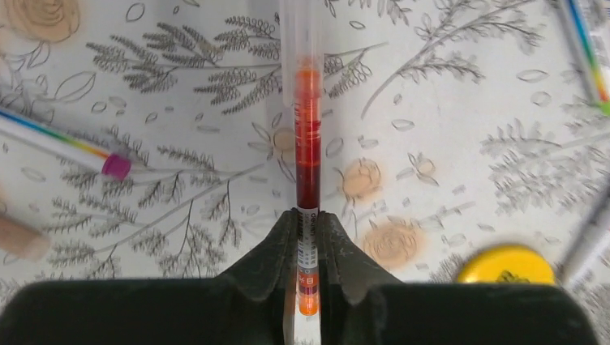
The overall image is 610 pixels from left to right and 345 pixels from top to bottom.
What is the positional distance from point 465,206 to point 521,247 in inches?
1.51

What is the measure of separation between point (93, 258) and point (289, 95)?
129 mm

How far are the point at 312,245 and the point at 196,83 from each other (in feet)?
0.263

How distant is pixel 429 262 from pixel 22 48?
0.660 ft

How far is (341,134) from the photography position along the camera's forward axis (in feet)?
0.493

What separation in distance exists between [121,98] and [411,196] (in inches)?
5.24

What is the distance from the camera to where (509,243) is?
17.0cm

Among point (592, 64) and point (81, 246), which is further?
point (81, 246)

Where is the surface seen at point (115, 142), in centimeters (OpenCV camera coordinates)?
(-8.2, -1.3, 15.3)

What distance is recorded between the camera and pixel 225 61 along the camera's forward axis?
0.140 m

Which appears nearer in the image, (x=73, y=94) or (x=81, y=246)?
(x=73, y=94)

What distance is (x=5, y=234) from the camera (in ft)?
0.545

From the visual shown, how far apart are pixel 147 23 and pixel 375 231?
0.432 ft

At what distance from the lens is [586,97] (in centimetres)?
14.2

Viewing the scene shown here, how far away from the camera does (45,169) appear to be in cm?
15.9

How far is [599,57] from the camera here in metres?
0.127

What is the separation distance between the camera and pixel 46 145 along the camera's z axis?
0.145 m

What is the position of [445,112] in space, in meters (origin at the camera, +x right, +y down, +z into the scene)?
(0.060, -0.025, 0.146)

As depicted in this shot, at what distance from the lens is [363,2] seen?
0.131 m

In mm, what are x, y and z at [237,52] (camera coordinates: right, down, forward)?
(-26, -47, 138)

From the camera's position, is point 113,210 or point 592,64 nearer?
point 592,64
